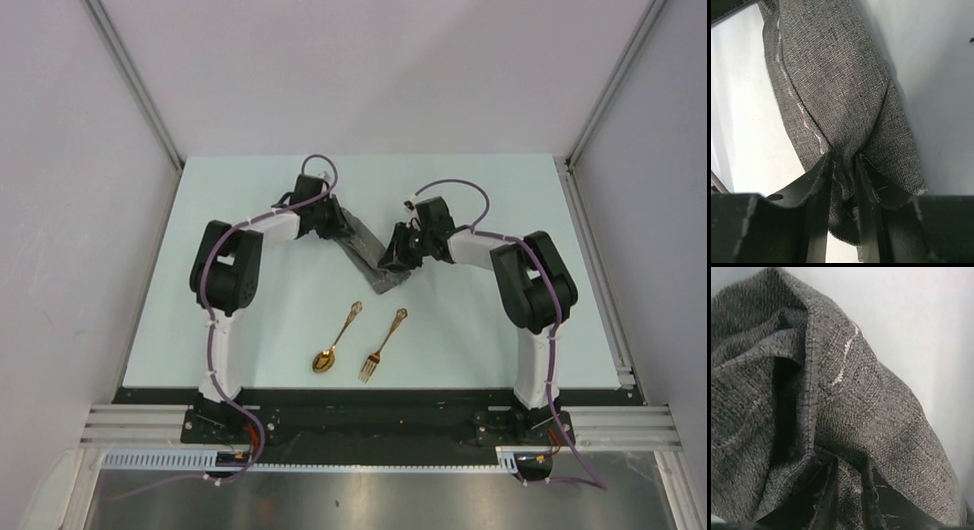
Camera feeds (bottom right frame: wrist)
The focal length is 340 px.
Check the photo: how much farther is the surface at (888, 372) than the dark grey napkin at (745, 405)?
[a] 0.6 in
[b] 1.2 in
[b]
Check the photo: how much farther is the surface at (879, 296) than the surface at (804, 325)?
[a] 1.6 in
[b] 1.1 in
[a]
Check the photo: how much farther is the surface at (953, 386) than the surface at (797, 362)?
[a] 3.3 in
[b] 4.9 in
[a]
What distance is there between the surface at (888, 372) and the dark grey napkin at (745, 405)?
[a] 5.0 in
[b] 2.4 in
[c] 0.5 in
[d] 1.1 in
[b]
distance from camera to the surface at (851, 406)?
[a] 3.5 in
[b] 5.0 in
[c] 10.2 in
[d] 7.1 in
[b]
Tell me the distance from the camera to the surface at (719, 304).
[a] 2.3 in
[b] 4.5 in
[b]
From the surface at (797, 362), how far is the surface at (953, 386)?
[a] 4.6 in
[b] 33.9 in
[c] 8.9 in
[d] 17.4 in
[a]
